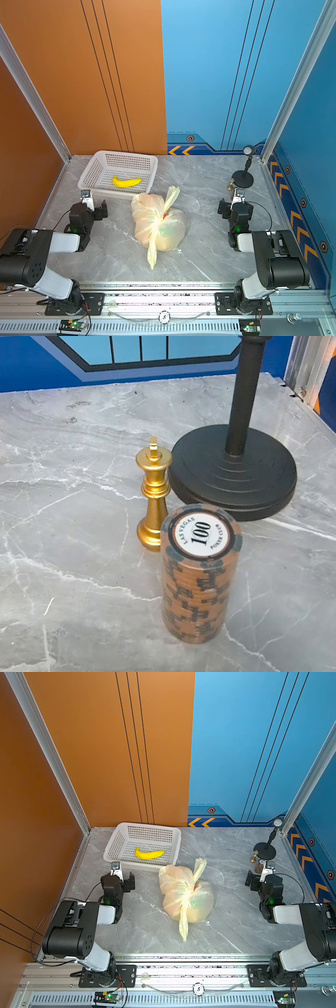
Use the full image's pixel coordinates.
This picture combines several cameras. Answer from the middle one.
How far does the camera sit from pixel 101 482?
288 millimetres

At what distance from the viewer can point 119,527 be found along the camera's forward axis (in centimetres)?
24.9

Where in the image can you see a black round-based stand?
(234,477)

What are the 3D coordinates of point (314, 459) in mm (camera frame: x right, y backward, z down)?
(148, -315, -40)

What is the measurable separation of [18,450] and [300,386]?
0.389m

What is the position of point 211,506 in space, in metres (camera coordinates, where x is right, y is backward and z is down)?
(0.024, -0.170, 0.002)

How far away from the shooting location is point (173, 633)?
0.187 metres

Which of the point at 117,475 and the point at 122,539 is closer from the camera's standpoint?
the point at 122,539

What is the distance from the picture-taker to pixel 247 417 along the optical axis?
0.259m

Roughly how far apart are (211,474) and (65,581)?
142 mm

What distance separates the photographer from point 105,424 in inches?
14.00

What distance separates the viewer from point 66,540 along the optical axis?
0.241 metres

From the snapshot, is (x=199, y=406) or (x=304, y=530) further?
(x=199, y=406)

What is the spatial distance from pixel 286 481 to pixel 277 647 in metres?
0.137

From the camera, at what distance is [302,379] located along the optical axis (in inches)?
18.04

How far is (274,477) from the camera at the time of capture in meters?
0.272

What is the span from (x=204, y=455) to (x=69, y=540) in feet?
0.451
